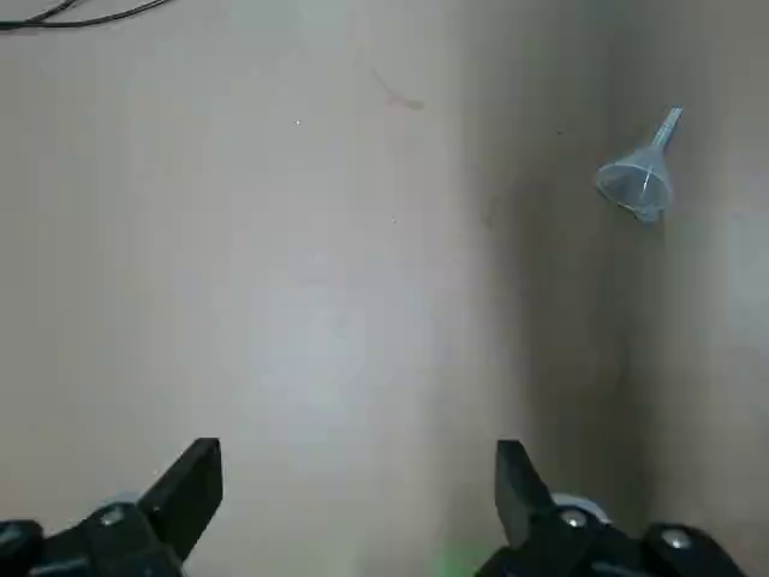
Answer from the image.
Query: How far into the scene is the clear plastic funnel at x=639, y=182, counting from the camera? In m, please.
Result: 0.599 m
